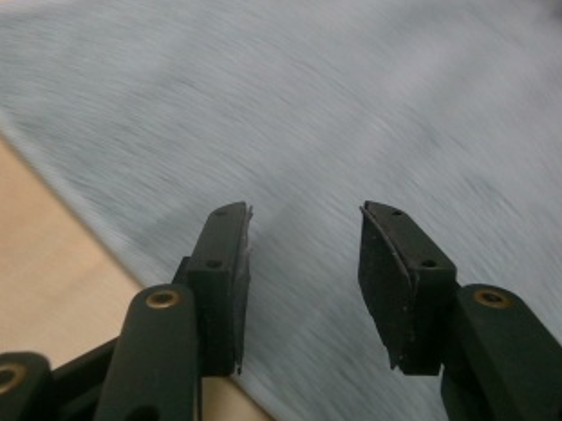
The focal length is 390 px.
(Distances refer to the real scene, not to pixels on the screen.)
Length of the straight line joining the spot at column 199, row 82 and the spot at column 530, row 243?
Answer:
About 6.1 inches, straight-line.
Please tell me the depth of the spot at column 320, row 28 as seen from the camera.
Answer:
It's 8.0 inches away.
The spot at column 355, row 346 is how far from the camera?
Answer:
Approximately 4.3 inches.
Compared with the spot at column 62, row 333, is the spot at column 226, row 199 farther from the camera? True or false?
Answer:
true
